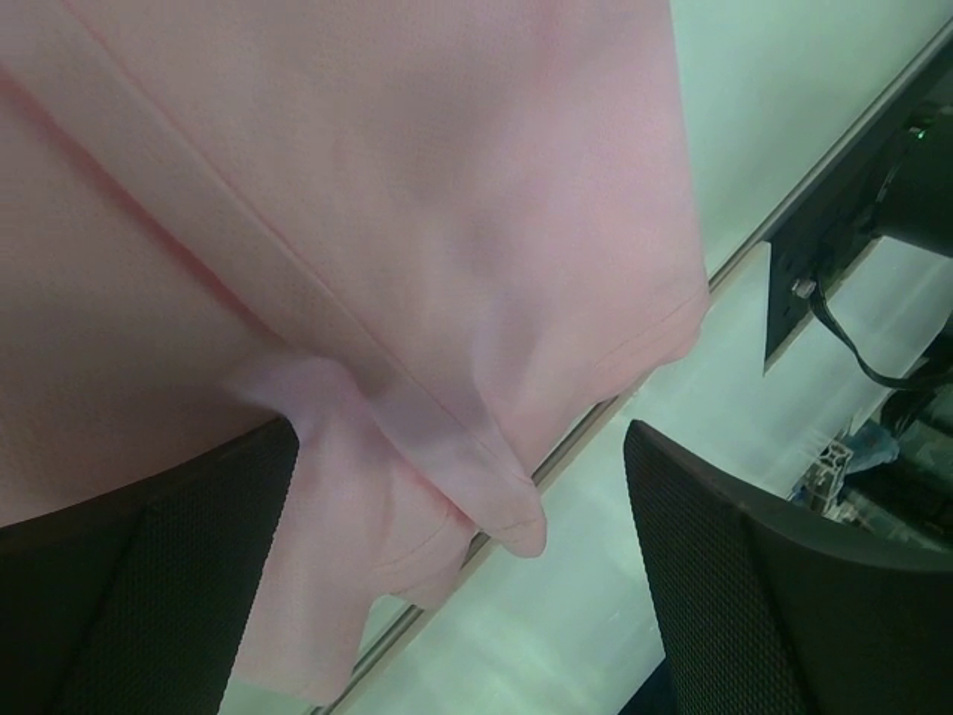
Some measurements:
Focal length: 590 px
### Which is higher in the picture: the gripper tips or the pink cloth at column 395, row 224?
the pink cloth at column 395, row 224

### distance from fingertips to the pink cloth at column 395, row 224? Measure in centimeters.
5.2 centimeters

